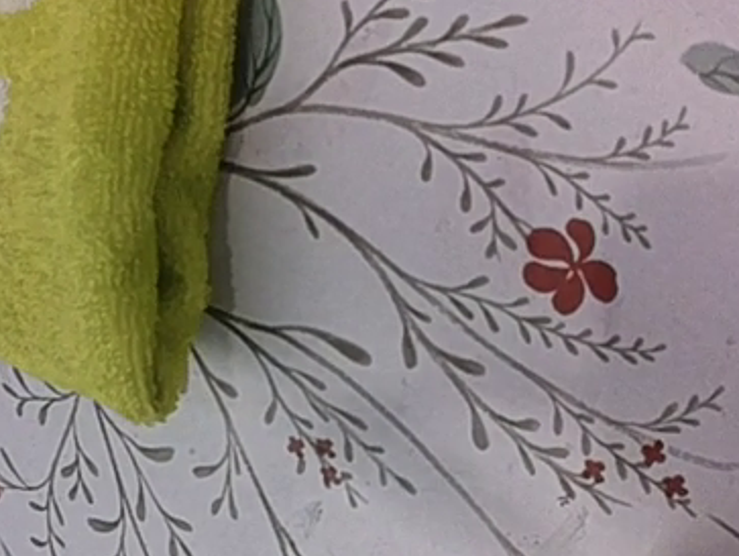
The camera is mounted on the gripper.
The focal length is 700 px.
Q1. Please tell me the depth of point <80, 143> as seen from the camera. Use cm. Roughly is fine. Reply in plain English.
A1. Depth: 11 centimetres.

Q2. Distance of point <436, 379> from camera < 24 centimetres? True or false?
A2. true

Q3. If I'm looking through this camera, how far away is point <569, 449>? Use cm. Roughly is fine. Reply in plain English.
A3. About 10 centimetres.

